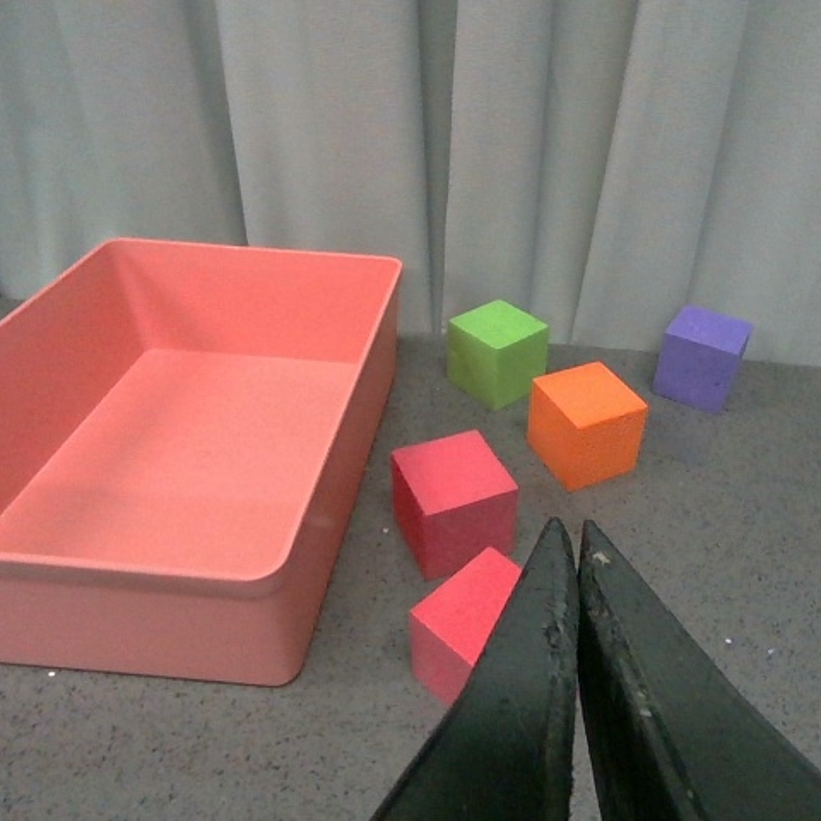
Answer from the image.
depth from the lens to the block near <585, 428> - 46 centimetres
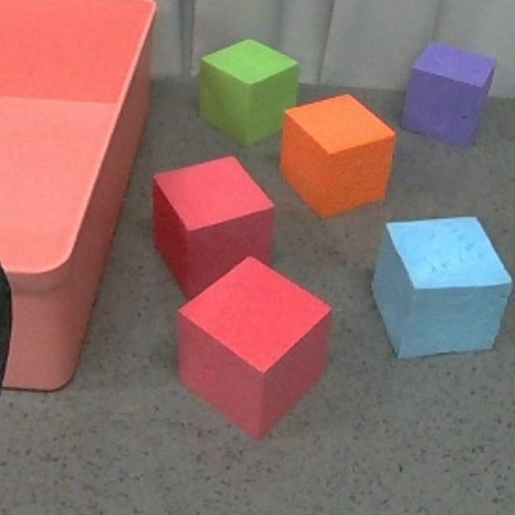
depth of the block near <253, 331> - 39 centimetres
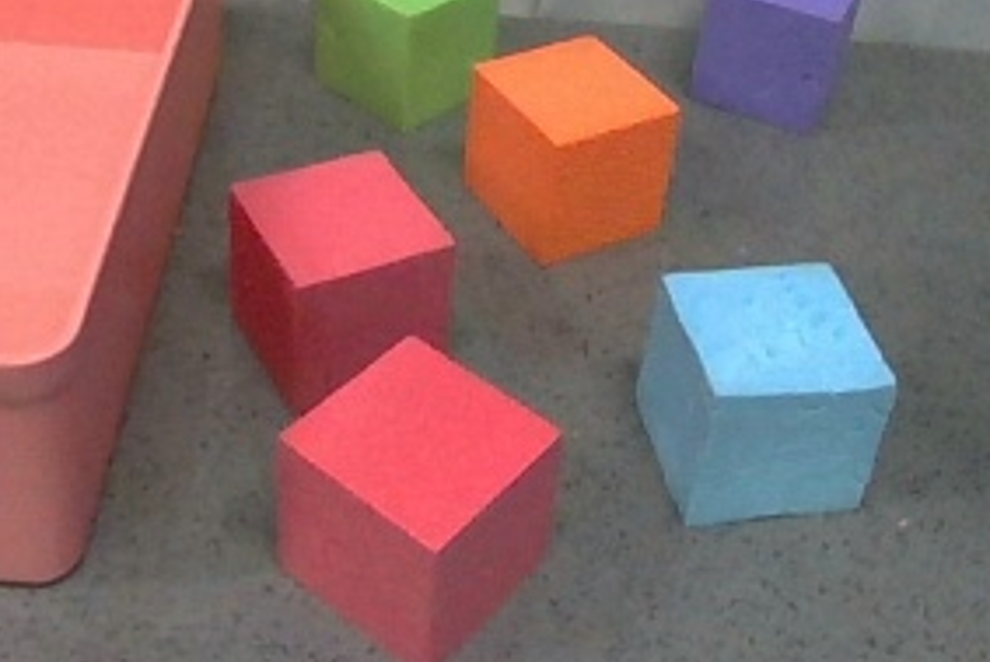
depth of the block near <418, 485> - 39 centimetres
